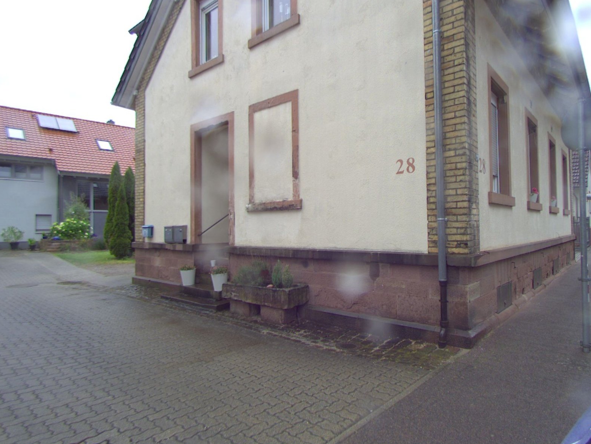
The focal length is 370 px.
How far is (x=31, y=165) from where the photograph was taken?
25.2 meters

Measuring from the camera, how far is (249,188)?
752 centimetres

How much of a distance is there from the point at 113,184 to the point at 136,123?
26.3 ft

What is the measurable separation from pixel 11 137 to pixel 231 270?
1213 inches

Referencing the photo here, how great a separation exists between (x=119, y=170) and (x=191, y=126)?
10868 millimetres

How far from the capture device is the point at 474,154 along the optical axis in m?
4.80

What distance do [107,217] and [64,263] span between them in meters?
2.58

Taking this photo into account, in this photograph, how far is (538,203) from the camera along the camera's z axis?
7913 mm

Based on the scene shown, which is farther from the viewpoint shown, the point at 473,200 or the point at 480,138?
the point at 480,138

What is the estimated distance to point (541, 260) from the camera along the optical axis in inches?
317

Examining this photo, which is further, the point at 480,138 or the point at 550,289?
the point at 550,289

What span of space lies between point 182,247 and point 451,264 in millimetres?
6361

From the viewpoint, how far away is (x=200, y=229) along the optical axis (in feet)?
29.2

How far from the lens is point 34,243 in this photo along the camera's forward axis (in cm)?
2504

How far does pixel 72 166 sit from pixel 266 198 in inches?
917

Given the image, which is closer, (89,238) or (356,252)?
(356,252)

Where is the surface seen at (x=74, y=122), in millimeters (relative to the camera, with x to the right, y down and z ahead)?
(-17765, -7660, 30454)

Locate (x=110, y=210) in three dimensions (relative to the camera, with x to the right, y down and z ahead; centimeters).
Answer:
(-861, -53, 1765)

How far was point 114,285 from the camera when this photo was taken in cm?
1054

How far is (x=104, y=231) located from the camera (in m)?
17.5

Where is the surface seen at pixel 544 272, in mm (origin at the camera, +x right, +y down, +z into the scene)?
(5589, 1078, 8249)

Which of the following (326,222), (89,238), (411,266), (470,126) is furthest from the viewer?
(89,238)

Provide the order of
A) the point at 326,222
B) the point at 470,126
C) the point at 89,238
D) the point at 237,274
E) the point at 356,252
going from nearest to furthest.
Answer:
the point at 470,126 → the point at 356,252 → the point at 326,222 → the point at 237,274 → the point at 89,238
